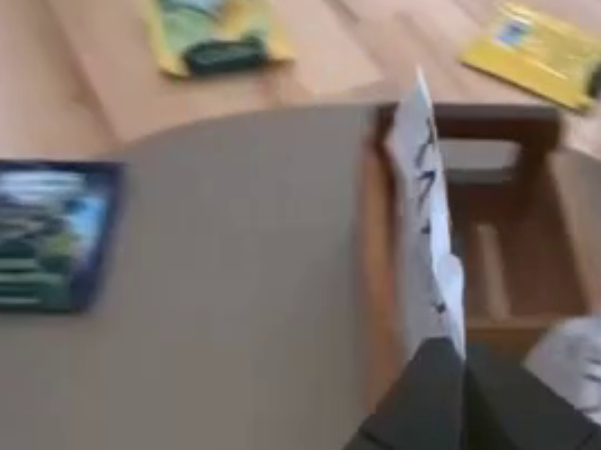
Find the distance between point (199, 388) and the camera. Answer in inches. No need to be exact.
10 inches.
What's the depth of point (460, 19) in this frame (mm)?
410 millimetres.
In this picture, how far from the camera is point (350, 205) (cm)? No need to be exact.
About 31 centimetres.
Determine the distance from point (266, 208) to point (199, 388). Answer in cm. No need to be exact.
I'd say 9 centimetres.
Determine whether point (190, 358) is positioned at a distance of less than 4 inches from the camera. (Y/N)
N
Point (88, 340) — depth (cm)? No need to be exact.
Around 27 centimetres.
